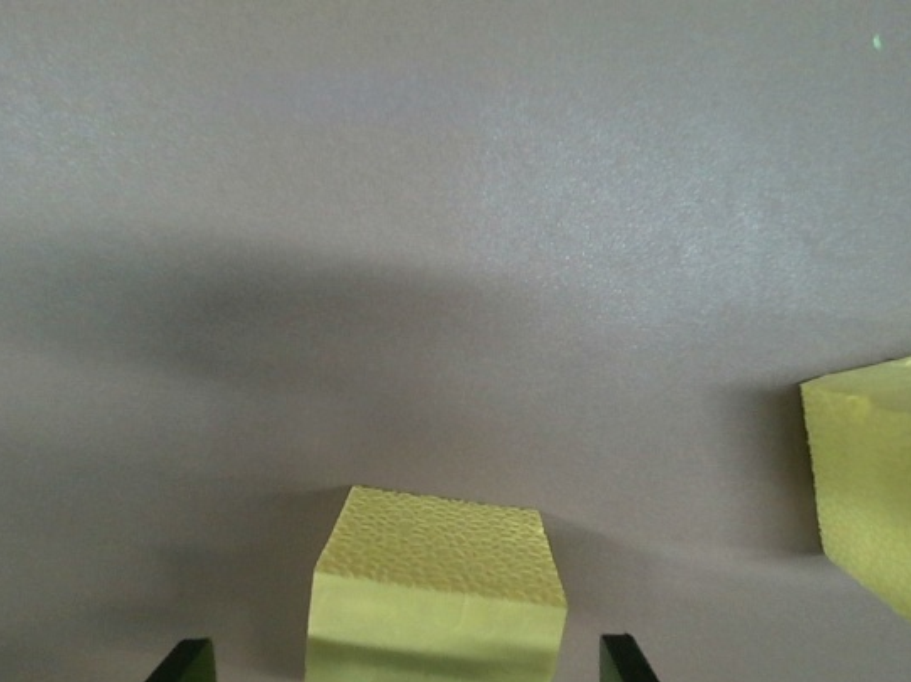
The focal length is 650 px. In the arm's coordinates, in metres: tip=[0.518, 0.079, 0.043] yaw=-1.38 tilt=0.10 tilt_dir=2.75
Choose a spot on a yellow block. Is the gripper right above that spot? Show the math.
Yellow block: pixel (438, 607)
Going straight down, the gripper lands at: (409, 644)
Offset right in the picture: about 0.009 m
Offset up in the picture: about 0.016 m
Picture right, in the arm's axes = (cos(yaw), sin(yaw)) = (cos(-1.38), sin(-1.38)) = (0.190, -0.982)
Picture up, in the arm's axes = (-sin(yaw), cos(yaw)) = (0.982, 0.190)
Move = offset right * picture right + offset up * picture up = 0.009 * (0.190, -0.982) + 0.016 * (0.982, 0.190) = (0.017, -0.006) m
Goal = tip + move = (0.518, 0.079) + (0.017, -0.006) = (0.535, 0.073) m
Length of the move = sqrt(0.017^2 + (-0.006)^2) = 0.018 m
Lined up (within 0.02 m)? 0.018 < 0.02, so yes
